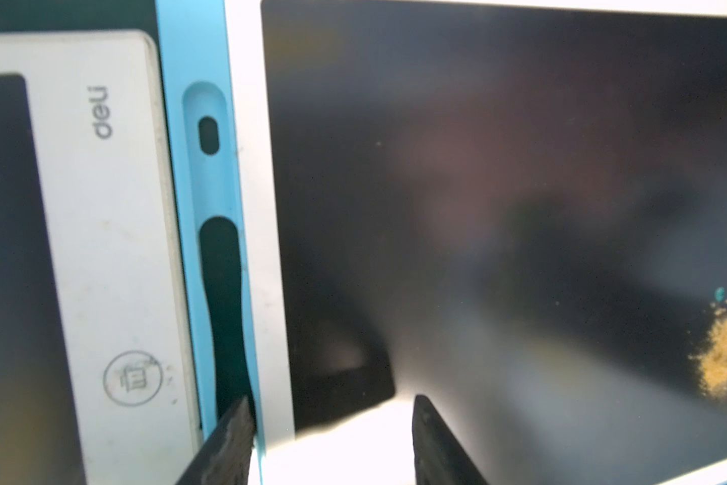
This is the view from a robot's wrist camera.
From the camera's own point of view, is the blue-framed tablet at <500, 161> toward its right or left?
1. right 2. left
-> 1
Would shifting the powder at <725, 354> to the right, in the camera's view, reduce its clearance from the white tablet at <23, 360>?
1. no 2. yes
-> 1
If the photo were rotated 90 degrees clockwise, would the white tablet at <23, 360> appear below or above the powder at <725, 354>?
1. above 2. below
-> 1
Assuming the white tablet at <23, 360> and the powder at <725, 354> were identical in real size, which would cover fewer pixels, the white tablet at <23, 360> or the powder at <725, 354>?
1. the powder 2. the white tablet
-> 1
Does the blue-framed tablet at <500, 161> fall inside the right half of the frame?
1. no 2. yes
-> 2
If the camera may only move in a straight line, which of the white tablet at <23, 360> or the powder at <725, 354> is the shorter trip to bump?
1. the white tablet 2. the powder
-> 1
